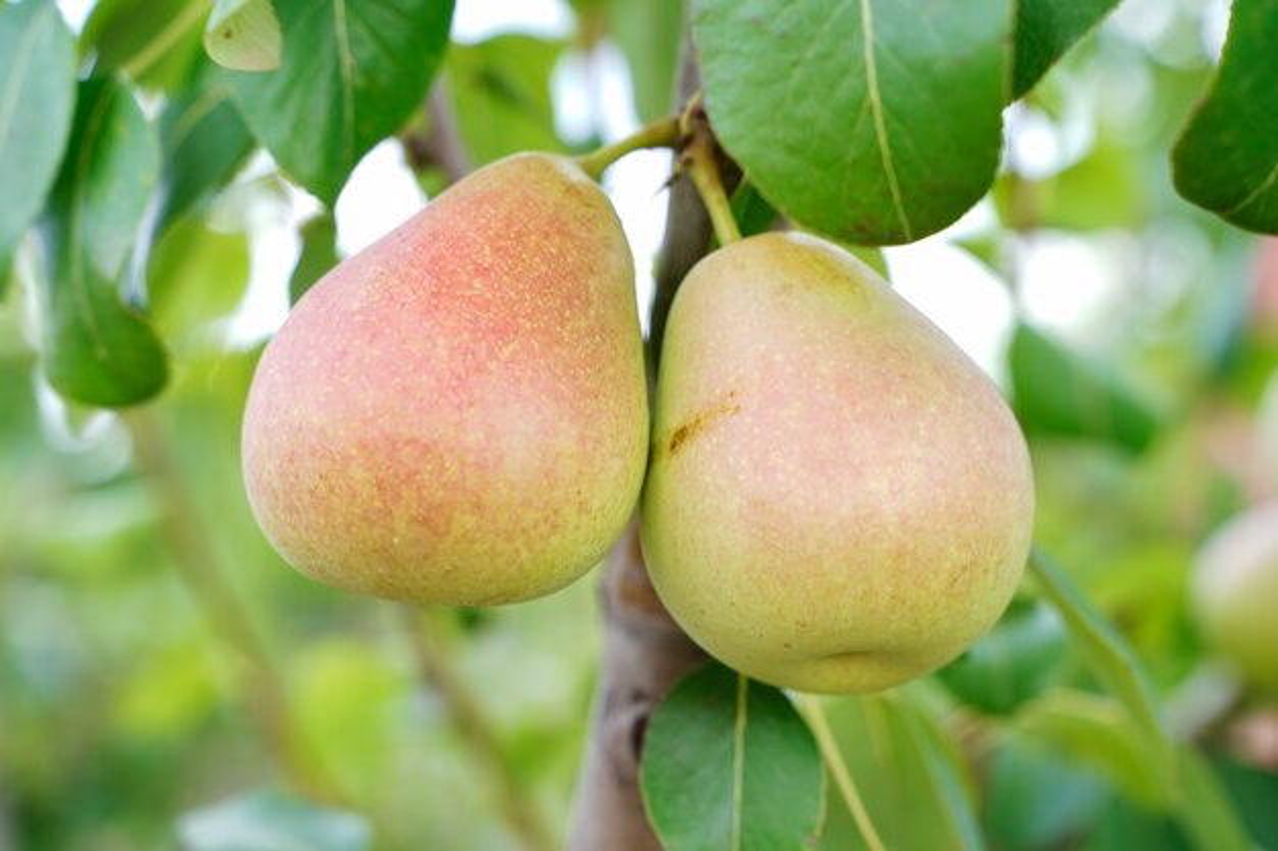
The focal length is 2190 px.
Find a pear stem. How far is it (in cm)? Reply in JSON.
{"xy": [707, 172], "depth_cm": 42.1}
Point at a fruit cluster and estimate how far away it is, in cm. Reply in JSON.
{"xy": [556, 441], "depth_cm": 37.8}
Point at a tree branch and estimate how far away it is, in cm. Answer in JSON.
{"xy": [635, 596], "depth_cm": 45.6}
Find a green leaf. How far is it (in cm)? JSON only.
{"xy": [99, 254], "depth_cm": 45.7}
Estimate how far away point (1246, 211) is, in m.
0.379
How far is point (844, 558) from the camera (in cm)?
37.4
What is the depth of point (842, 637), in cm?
38.3
